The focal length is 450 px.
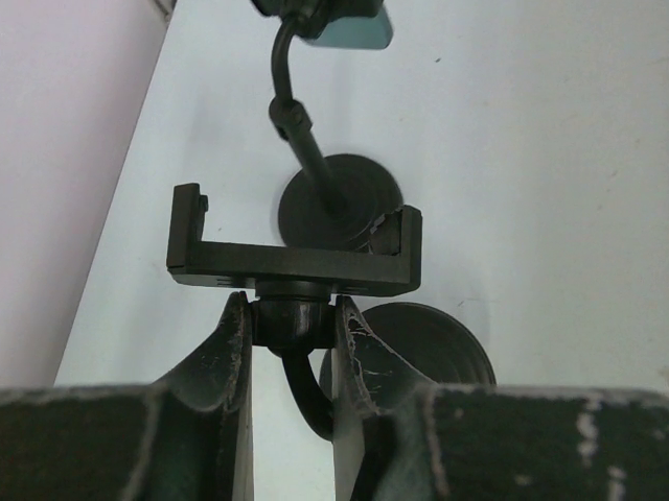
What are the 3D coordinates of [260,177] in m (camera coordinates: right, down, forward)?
(-0.074, -0.072, 0.441)

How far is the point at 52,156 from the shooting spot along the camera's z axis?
1.482ft

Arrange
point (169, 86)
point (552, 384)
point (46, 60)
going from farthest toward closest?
point (169, 86) > point (46, 60) > point (552, 384)

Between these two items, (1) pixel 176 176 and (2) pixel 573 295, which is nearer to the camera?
(2) pixel 573 295

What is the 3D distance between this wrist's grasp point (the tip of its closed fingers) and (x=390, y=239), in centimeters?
3.7

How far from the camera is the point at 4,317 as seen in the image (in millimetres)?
407

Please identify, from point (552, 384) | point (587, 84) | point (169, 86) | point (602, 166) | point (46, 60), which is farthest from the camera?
point (169, 86)

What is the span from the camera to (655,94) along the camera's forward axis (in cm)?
37.6

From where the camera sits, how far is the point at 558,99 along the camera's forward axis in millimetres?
395

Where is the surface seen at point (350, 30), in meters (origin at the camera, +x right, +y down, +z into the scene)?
(0.009, -0.131, 0.267)

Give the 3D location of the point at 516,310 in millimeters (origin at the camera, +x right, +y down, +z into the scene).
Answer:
(135, 45, 340)

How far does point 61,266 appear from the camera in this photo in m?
0.465

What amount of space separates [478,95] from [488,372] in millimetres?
253

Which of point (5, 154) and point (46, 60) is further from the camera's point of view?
point (46, 60)

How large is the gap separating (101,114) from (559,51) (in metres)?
0.487

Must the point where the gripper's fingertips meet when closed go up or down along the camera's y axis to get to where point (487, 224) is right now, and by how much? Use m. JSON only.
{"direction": "up", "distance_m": 0.039}

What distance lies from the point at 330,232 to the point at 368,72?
184 millimetres

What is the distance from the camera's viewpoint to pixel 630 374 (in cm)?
30.8

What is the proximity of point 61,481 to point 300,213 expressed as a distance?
1.222 feet

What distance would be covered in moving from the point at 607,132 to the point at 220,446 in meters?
0.415

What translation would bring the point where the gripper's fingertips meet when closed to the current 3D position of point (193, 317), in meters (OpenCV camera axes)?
(-0.118, 0.043, 0.254)

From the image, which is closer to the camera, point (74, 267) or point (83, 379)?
point (83, 379)

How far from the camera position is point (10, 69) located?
40.6cm

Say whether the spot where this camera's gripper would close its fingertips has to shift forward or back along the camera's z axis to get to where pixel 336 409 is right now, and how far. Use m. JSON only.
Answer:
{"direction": "back", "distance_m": 0.032}

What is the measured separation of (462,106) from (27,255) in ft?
1.457

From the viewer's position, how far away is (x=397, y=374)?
0.083m

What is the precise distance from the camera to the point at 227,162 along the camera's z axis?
0.459 meters
